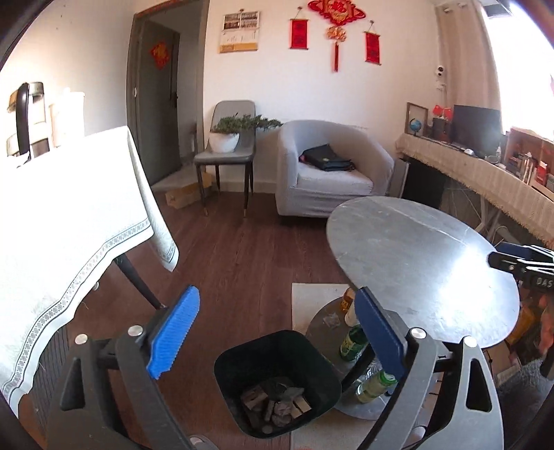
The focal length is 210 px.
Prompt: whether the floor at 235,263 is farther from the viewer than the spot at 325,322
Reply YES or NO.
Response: YES.

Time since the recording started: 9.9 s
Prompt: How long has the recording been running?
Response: 9.9 s

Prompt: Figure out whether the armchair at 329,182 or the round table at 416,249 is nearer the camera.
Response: round table

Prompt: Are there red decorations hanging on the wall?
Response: Yes, there are.

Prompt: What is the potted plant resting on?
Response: The potted plant is resting on a grey chair.

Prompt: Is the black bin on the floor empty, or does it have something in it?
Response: The black bin has some things in it.

